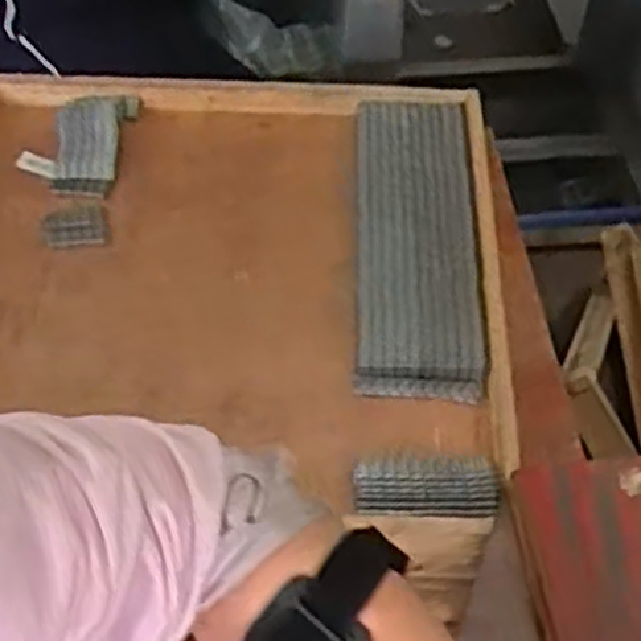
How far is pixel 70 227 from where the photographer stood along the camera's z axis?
758 mm

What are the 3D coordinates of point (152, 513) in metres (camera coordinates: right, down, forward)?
(-0.056, 0.065, 0.336)

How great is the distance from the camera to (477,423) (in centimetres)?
63.6

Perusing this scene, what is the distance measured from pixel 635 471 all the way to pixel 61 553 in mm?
268

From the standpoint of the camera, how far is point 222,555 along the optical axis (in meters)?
0.345

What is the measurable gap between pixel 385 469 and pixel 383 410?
0.159ft

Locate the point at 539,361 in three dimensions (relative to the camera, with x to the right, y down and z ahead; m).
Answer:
(0.168, 0.032, 0.772)

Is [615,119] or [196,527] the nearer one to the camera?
[196,527]

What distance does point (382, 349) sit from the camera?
2.175 feet

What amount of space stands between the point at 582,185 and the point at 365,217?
93.8cm

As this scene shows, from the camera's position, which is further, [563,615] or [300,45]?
[300,45]

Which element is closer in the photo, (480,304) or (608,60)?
(480,304)

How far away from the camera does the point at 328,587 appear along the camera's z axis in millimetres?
341

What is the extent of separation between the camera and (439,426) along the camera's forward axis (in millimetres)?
636

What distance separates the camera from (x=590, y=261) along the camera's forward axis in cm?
124.7

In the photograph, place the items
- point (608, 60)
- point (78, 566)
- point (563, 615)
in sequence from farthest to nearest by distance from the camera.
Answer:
1. point (608, 60)
2. point (563, 615)
3. point (78, 566)

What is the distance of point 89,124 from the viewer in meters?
0.847

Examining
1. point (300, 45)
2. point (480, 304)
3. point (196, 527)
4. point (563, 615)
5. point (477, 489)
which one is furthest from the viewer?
point (300, 45)

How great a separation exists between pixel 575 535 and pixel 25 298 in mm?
436

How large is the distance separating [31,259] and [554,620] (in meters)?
0.485

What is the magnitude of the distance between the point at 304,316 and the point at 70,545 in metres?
0.417

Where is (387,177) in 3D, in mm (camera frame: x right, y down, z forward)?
(50, -104, 752)

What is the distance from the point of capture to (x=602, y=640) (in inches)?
15.70
